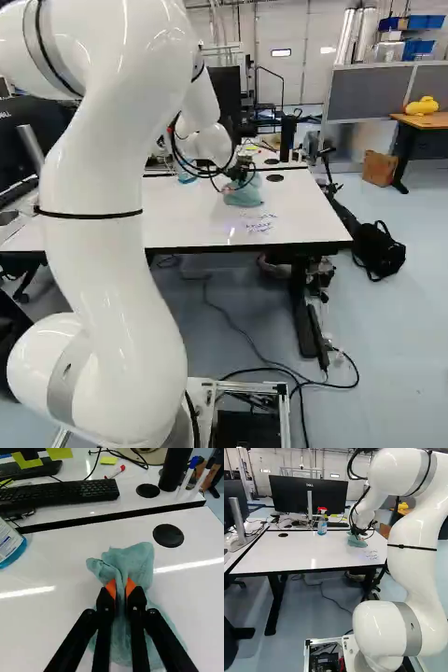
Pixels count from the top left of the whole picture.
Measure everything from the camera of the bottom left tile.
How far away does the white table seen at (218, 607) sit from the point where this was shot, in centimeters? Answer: 21.7
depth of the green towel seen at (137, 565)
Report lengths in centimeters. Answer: 16.1
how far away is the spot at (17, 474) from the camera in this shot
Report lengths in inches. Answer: 19.7
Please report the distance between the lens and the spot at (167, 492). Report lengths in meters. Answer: 0.413
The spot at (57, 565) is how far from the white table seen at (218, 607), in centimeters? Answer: 38.8
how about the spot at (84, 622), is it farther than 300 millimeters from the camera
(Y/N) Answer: N
